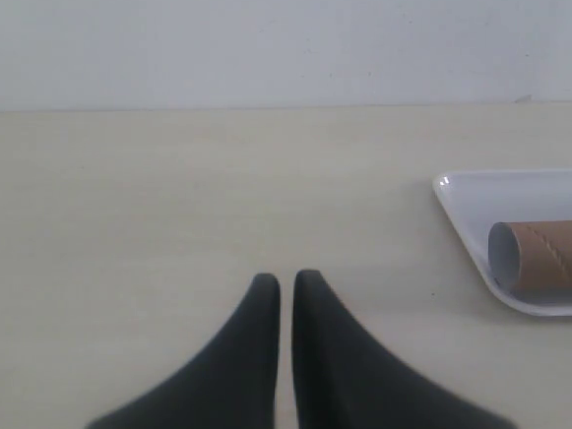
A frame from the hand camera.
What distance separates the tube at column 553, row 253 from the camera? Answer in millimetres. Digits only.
341

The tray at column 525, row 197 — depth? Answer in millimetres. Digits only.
481

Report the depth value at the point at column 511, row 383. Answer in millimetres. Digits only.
312

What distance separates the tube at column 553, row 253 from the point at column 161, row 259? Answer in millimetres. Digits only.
300

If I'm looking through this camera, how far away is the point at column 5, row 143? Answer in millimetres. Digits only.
595

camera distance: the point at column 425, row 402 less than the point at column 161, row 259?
yes

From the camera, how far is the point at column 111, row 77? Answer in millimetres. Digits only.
636

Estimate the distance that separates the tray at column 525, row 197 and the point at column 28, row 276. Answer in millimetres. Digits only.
457

